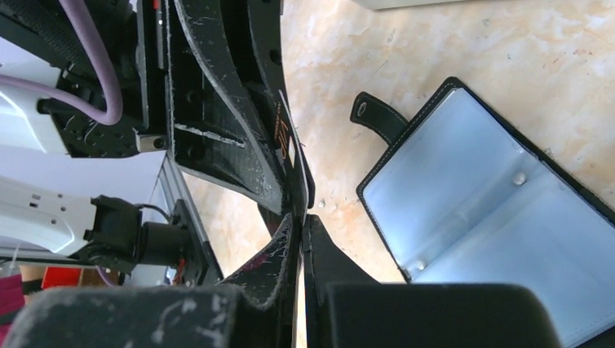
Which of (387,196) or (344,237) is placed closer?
(387,196)

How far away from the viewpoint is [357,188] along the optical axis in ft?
0.864

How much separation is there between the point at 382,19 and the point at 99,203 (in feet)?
1.325

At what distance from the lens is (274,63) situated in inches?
7.38

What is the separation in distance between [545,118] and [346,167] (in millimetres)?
146

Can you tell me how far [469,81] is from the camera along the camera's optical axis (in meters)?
0.209

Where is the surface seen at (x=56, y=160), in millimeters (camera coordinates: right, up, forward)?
(-495, 26, 699)

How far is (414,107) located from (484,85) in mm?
49

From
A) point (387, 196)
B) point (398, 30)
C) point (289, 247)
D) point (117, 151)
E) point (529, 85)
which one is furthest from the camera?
point (117, 151)

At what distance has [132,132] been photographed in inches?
10.82

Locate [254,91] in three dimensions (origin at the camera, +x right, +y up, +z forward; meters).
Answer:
(-0.026, 0.041, 0.176)

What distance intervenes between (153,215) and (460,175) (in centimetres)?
66.2

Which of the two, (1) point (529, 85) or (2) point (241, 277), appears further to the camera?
(1) point (529, 85)

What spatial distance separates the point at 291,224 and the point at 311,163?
20.3 centimetres

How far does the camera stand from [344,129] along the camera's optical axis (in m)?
0.297

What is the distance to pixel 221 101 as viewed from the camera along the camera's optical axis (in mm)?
176

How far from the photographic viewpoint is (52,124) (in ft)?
0.865

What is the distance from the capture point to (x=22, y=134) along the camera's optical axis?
27.2 centimetres

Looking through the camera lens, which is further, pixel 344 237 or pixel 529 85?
pixel 344 237

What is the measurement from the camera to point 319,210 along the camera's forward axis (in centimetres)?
30.3

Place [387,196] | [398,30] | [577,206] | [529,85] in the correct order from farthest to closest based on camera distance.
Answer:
[398,30] > [387,196] > [529,85] > [577,206]

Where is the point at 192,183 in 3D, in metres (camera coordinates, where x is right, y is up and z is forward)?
(-0.196, -0.017, 0.607)

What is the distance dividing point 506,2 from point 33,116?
1.064 feet
